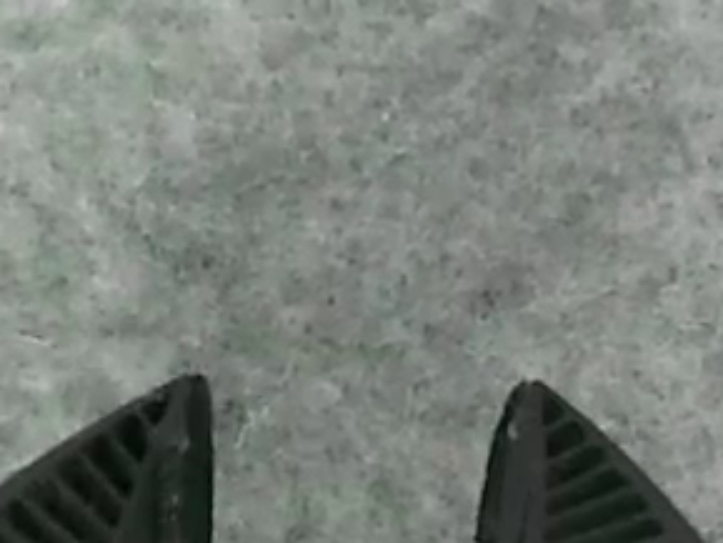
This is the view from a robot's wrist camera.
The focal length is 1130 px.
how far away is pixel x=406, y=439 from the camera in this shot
15 cm

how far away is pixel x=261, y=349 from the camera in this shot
15 cm

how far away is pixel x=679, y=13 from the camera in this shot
15 cm

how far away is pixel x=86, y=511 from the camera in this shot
10 cm

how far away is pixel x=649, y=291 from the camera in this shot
15 cm

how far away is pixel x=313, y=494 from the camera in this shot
15 cm

